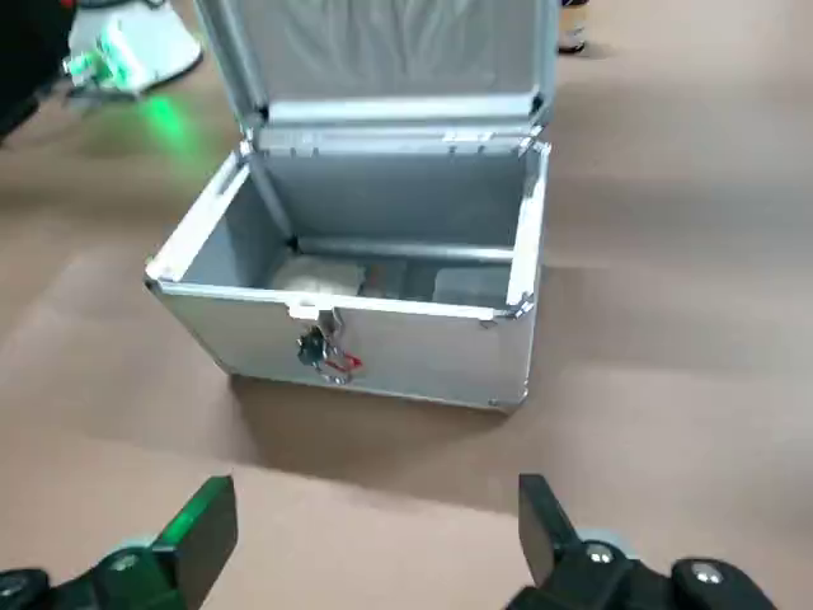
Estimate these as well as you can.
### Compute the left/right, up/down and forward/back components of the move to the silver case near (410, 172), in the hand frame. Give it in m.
right 0.010; up 0.133; forward 0.251

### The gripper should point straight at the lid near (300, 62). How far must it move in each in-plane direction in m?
left 0.076; up 0.217

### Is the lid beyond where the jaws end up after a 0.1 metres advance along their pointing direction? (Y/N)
Y.

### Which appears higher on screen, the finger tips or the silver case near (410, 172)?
The silver case near (410, 172).

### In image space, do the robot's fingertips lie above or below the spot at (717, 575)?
Above.

